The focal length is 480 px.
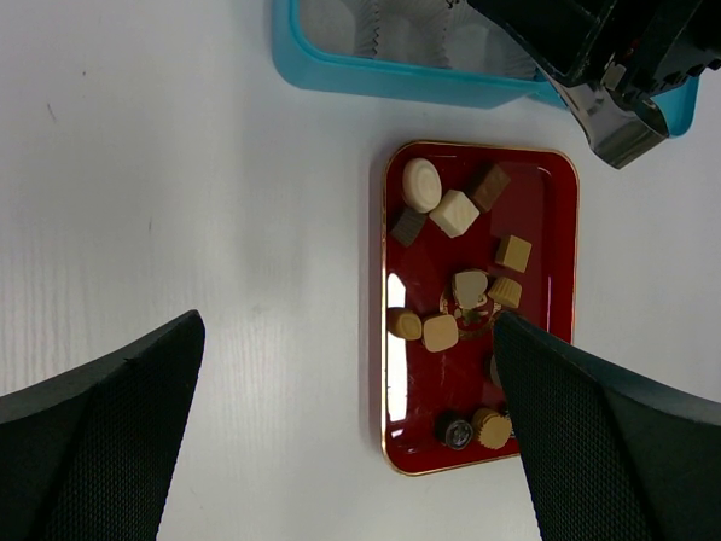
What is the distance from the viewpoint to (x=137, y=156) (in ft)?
0.921

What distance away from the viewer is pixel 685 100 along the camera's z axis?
42.4 cm

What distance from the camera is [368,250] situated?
336 mm

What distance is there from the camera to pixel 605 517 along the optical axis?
0.086 m

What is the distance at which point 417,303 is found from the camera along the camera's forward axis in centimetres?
34.9

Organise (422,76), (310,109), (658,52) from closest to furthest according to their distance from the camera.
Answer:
(658,52) → (422,76) → (310,109)

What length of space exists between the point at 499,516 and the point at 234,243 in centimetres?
31.1

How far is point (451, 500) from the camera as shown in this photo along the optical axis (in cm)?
37.7

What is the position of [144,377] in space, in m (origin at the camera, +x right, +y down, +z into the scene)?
(-0.049, 0.024, 0.106)

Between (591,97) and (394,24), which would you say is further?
(394,24)

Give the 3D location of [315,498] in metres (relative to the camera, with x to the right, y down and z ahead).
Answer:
(-0.032, 0.163, 0.337)

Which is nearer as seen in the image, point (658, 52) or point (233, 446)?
point (658, 52)

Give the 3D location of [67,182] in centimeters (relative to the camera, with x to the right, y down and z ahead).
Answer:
(-16.9, -5.0, 27.0)

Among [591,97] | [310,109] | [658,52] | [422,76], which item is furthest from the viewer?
[310,109]

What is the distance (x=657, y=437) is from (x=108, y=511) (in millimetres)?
99

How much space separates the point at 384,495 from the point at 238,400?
0.136 metres

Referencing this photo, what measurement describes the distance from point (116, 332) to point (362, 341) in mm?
160

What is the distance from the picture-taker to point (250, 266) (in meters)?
0.309

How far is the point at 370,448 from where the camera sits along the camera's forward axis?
13.73 inches

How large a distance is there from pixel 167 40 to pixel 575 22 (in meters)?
0.227

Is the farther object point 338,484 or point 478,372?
point 478,372

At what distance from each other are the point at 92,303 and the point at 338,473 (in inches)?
7.94

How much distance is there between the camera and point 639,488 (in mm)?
76
